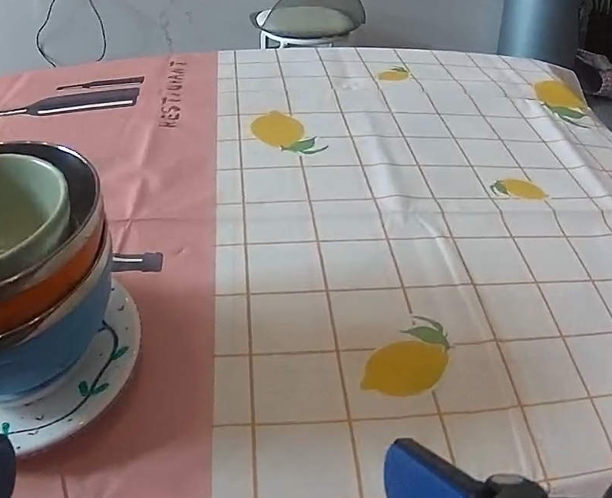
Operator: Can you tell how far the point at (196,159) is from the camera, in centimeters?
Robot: 46.3 centimeters
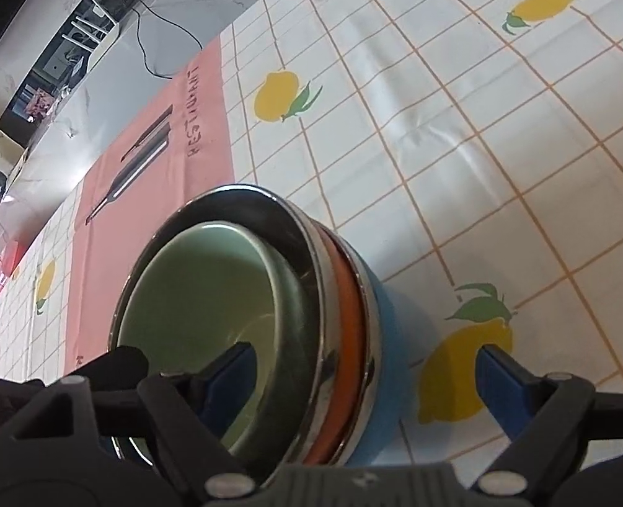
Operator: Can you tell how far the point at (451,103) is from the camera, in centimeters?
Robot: 24.8 centimeters
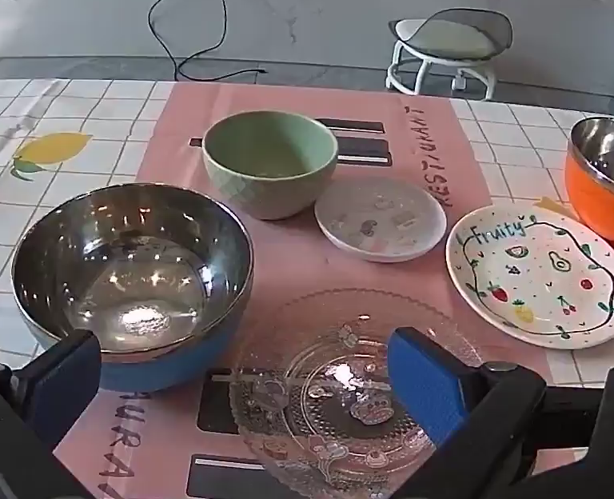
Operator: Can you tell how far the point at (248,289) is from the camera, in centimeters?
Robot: 29.0 centimeters
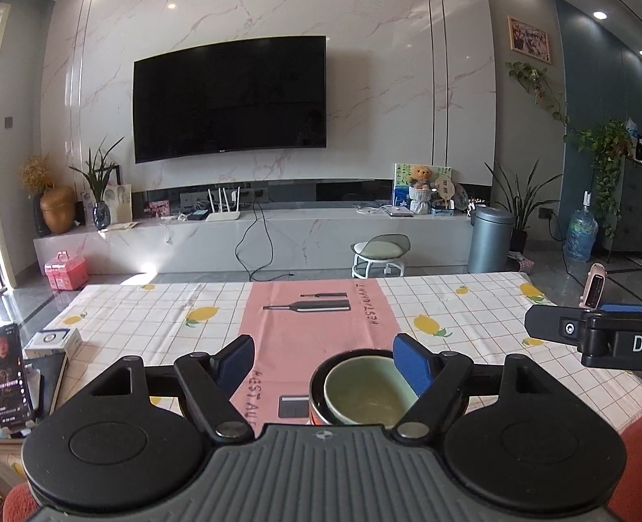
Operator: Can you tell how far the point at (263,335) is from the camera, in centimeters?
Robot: 49.0 centimeters
